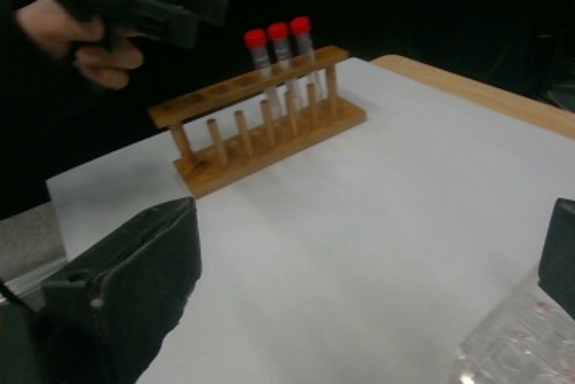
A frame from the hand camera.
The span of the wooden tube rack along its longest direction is 8 inches.
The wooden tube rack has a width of 4 inches.
